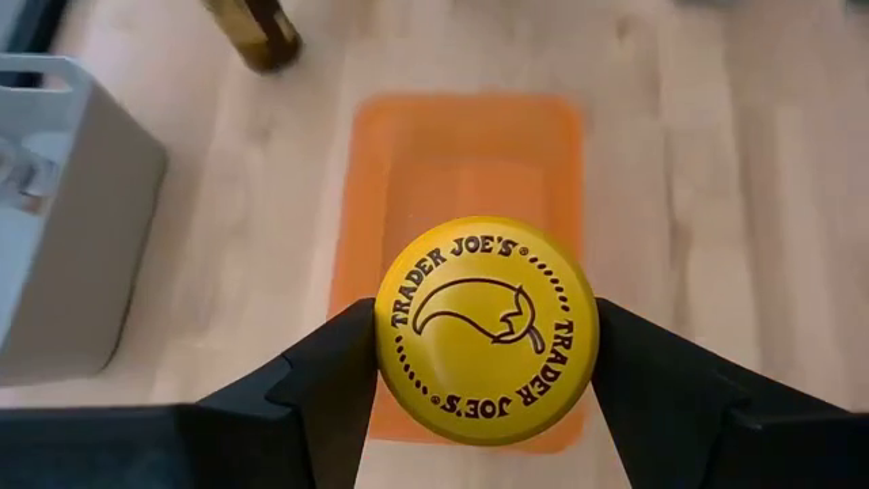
Edge to edge, how wide is the yellow lid?
1) 0.046 metres
2) 0.023 metres
1
The yellow lid — depth?
1) 0.090 metres
2) 0.048 metres
1
